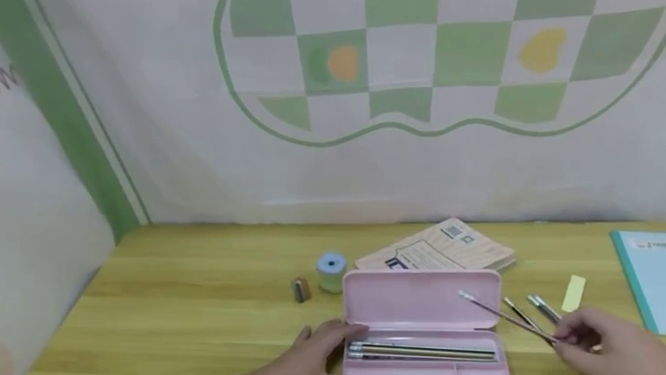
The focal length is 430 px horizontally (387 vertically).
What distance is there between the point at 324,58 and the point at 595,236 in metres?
0.536

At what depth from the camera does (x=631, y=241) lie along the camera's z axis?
2.177 feet

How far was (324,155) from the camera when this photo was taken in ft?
2.212

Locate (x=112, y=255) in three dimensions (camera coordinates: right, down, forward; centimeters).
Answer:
(-39.0, 13.3, 75.9)

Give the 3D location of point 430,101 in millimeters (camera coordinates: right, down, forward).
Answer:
(132, -128, 593)

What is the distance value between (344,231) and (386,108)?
0.274 metres

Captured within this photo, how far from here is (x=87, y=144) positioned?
691 mm

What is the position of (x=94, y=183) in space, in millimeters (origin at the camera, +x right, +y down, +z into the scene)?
(-389, -7, 713)

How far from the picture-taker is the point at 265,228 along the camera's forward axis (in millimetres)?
793

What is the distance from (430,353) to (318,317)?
165 mm

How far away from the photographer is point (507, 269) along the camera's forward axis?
0.643m

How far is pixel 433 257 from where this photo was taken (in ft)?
2.195

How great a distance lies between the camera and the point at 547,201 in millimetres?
722

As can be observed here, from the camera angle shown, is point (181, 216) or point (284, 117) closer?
point (284, 117)

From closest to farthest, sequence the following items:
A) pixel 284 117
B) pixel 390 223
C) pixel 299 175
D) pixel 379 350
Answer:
pixel 379 350 < pixel 284 117 < pixel 299 175 < pixel 390 223

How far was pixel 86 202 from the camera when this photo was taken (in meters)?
0.686

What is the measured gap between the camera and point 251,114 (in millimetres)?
627

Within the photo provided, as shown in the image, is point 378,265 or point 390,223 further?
point 390,223

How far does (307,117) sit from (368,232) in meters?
0.268

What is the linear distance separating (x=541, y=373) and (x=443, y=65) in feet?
1.451

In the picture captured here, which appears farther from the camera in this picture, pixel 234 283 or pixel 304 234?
pixel 304 234

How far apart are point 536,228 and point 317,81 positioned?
1.532ft

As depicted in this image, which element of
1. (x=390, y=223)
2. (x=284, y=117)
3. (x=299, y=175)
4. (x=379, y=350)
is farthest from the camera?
(x=390, y=223)
